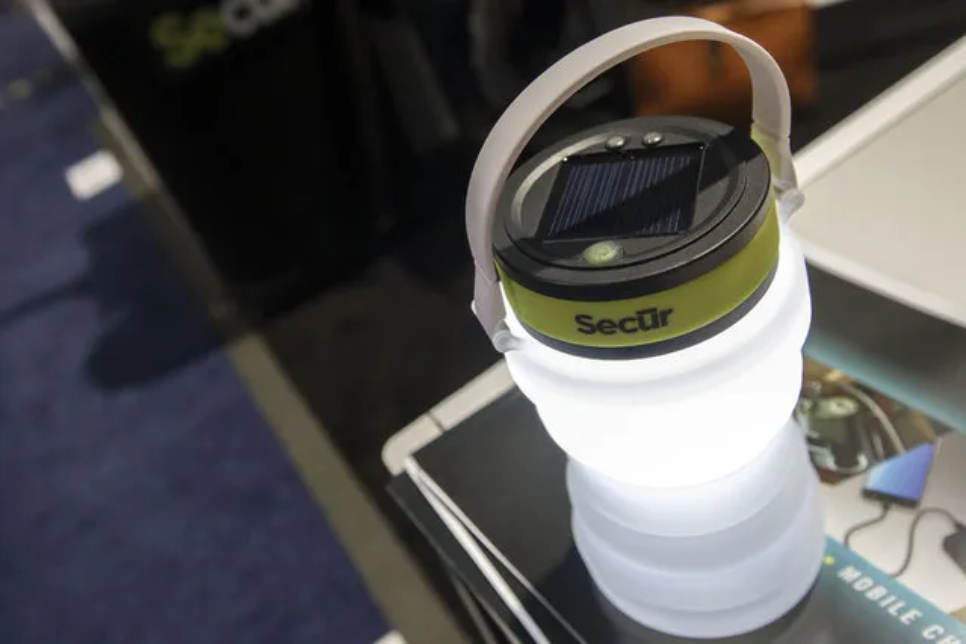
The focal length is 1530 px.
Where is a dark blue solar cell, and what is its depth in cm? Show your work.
Location: (625, 194)
Endpoints: (544, 212), (699, 177)
Span in pixels = √((699 - 544)² + (212 - 177)²) = 159 px
True span ≈ 4.9 cm
Depth = focal length × true span / span in pixels = 1530 × 4.9 / 159 = 47.2 cm
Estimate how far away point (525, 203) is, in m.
0.48
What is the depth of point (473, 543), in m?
0.58
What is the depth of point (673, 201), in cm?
46.2
